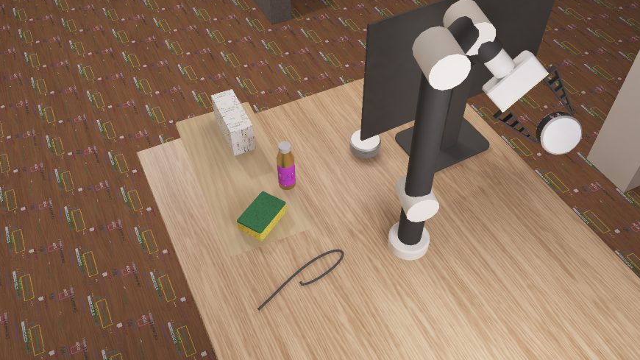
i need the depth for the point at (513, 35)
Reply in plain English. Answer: Close to 1.45 meters.
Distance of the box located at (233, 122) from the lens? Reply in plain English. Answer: Somewhere near 1.56 meters.
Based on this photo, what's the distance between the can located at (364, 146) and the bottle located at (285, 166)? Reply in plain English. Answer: Best guess: 0.24 meters.
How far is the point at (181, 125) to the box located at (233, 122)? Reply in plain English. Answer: Around 0.21 meters.
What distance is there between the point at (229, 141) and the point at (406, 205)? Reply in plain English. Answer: Looks like 0.58 meters.
